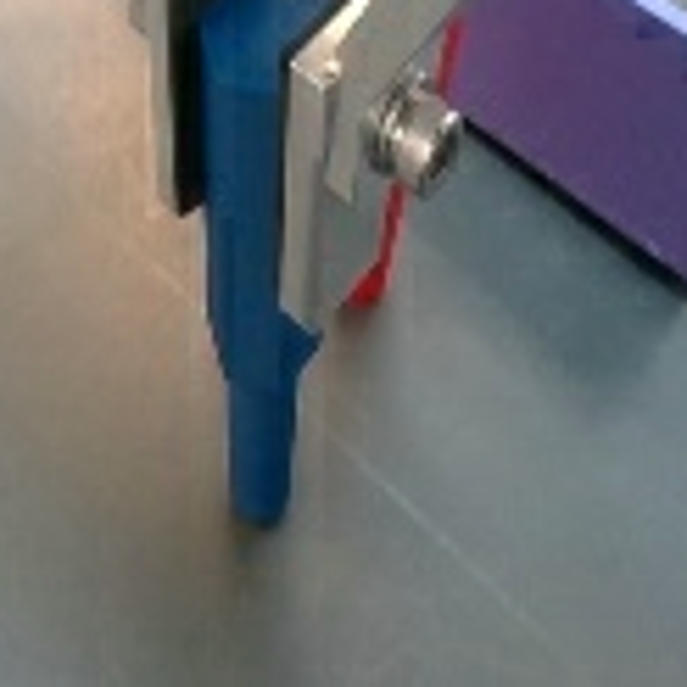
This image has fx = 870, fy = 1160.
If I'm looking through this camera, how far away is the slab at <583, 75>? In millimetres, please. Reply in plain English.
243 mm, roughly.
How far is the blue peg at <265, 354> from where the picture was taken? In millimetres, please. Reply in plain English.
I'd say 171 mm.
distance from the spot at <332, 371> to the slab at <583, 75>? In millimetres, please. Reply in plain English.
My estimate is 89 mm.
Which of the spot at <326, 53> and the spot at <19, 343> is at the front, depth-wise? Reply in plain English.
That's the spot at <326, 53>.
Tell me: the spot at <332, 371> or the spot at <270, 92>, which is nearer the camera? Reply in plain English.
The spot at <270, 92>, it seems.
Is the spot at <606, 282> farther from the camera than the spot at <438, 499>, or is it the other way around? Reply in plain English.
The more distant is the spot at <606, 282>.
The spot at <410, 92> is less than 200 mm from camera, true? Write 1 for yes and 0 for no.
1
